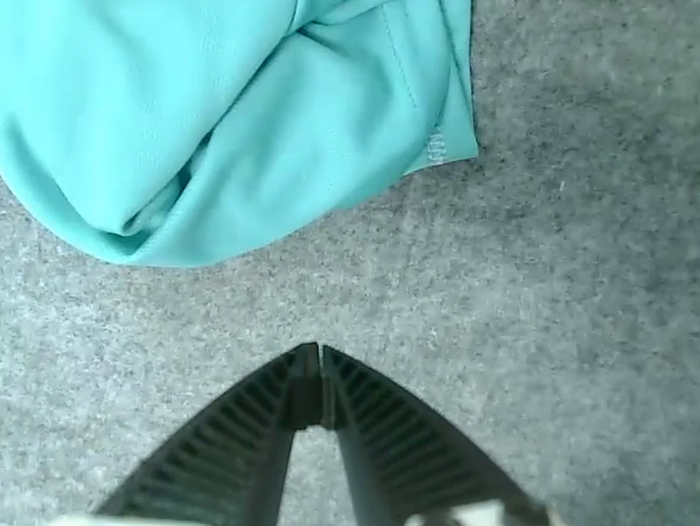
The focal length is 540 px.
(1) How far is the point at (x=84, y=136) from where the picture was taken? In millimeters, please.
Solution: 158 millimeters
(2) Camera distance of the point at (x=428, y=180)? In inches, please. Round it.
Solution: 8 inches
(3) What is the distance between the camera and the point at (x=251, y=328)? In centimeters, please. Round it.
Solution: 22 centimeters
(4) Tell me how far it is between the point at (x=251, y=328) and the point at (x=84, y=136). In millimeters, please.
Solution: 98 millimeters
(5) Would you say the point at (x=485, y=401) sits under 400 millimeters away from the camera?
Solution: yep
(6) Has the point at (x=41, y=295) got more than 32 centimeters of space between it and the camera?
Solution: nope
